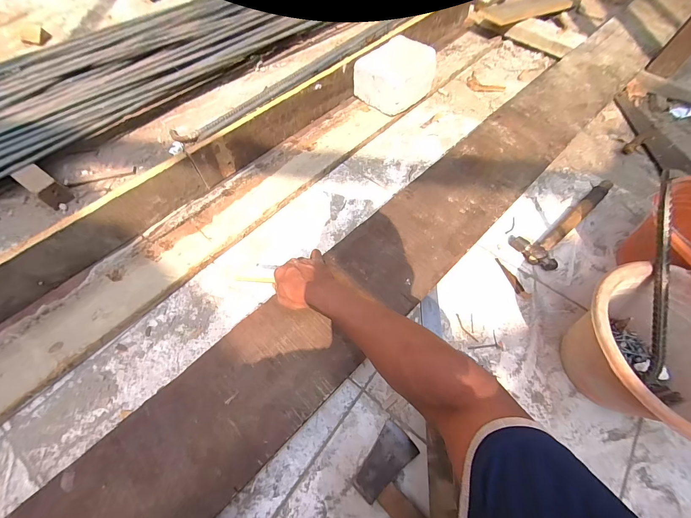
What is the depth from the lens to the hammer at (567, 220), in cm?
68.6
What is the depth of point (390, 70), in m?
0.77
